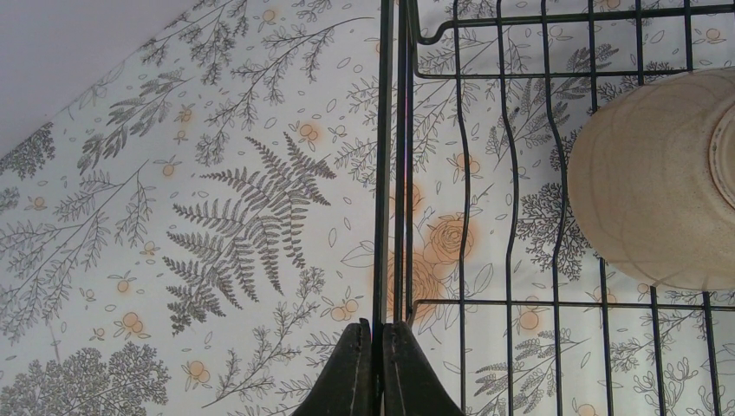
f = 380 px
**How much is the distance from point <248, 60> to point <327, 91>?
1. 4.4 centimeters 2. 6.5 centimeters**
2. 6.5 centimeters

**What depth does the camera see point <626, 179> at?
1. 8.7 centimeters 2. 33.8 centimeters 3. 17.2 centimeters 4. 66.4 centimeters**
3. 17.2 centimeters

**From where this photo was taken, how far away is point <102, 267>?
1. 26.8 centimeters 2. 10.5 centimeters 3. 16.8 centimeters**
1. 26.8 centimeters

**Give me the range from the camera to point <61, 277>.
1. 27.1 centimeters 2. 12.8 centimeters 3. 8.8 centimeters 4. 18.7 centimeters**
1. 27.1 centimeters

